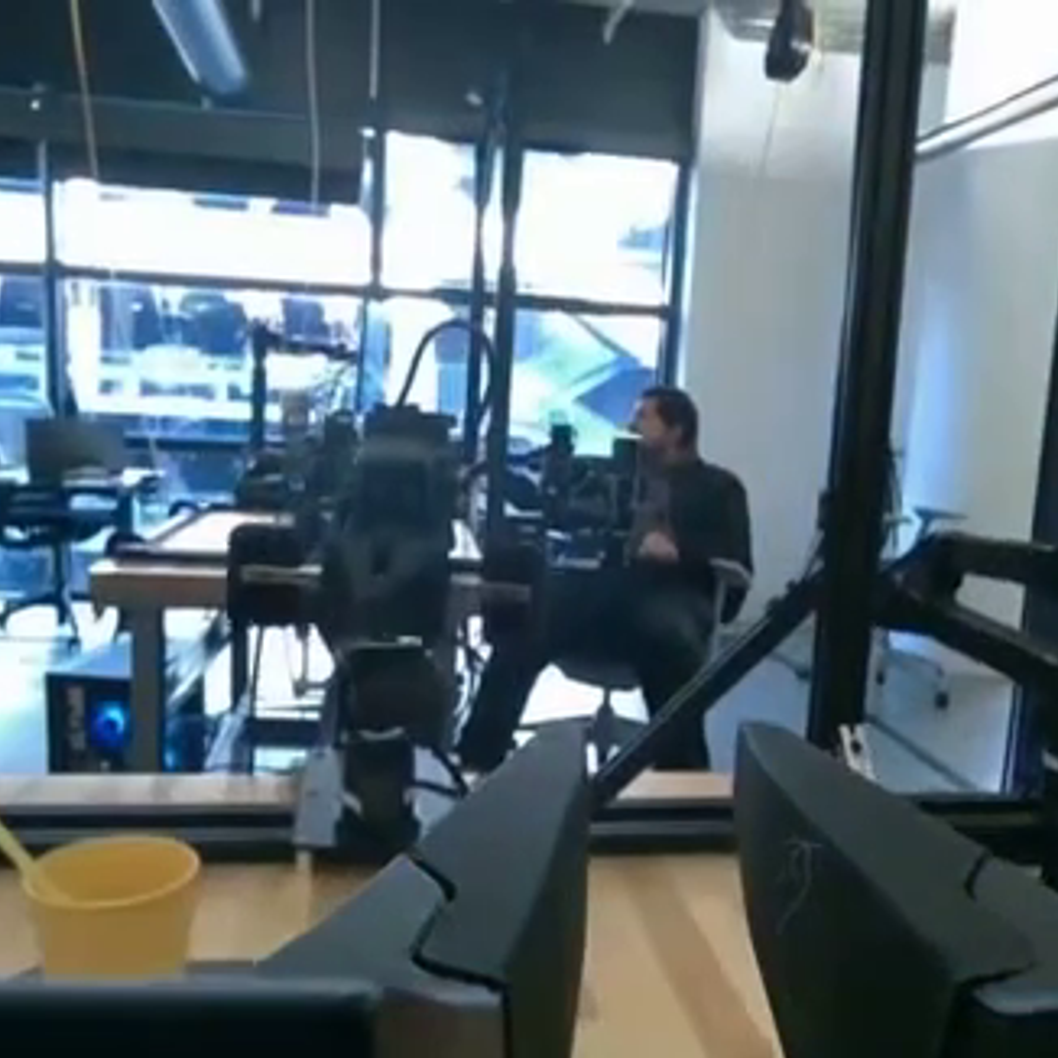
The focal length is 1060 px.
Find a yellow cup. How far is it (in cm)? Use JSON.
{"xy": [115, 913], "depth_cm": 49.7}
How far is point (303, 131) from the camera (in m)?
4.24
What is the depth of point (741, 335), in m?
4.40
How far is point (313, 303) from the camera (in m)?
4.35
